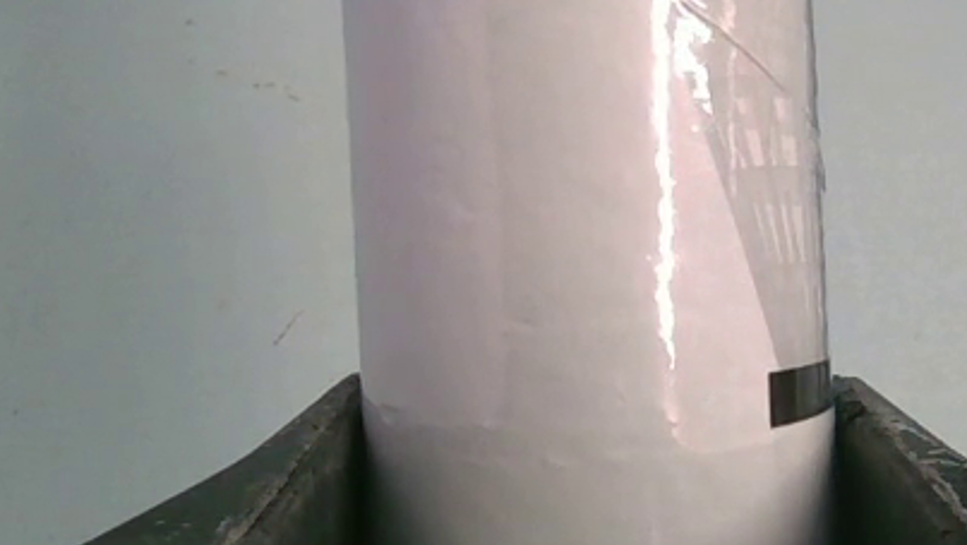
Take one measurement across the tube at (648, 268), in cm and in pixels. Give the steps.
True size ~ 5.3 cm
Endpoints: (359, 282), (822, 260)
Size in the image = sqrt((822 - 359)**2 + (282 - 260)**2) = 464 px
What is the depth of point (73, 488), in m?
0.35
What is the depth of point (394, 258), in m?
0.11
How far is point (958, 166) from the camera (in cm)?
39.5
